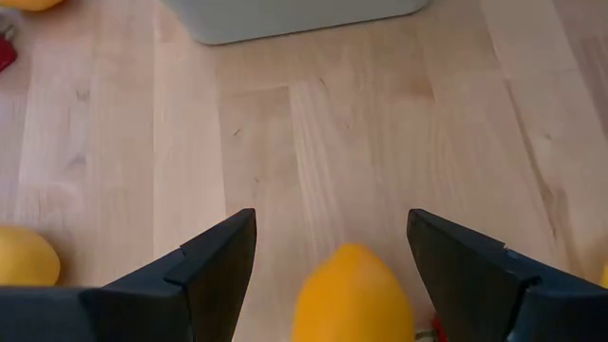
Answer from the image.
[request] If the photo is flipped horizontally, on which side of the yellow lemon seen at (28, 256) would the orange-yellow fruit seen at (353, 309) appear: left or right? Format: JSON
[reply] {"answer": "left"}
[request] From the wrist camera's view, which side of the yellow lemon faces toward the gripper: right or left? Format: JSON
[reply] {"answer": "right"}
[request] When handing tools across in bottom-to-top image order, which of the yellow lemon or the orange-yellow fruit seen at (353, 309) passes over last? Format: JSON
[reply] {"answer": "the yellow lemon"}
